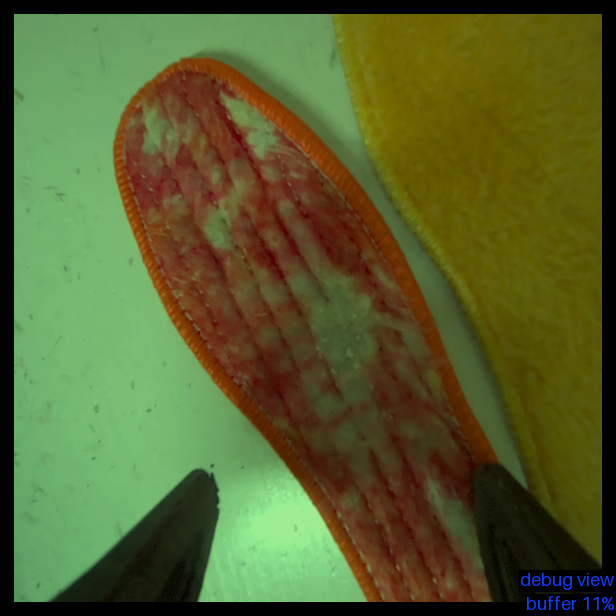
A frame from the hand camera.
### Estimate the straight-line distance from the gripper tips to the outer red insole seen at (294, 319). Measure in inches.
2 inches

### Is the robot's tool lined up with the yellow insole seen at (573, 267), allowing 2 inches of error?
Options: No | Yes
No

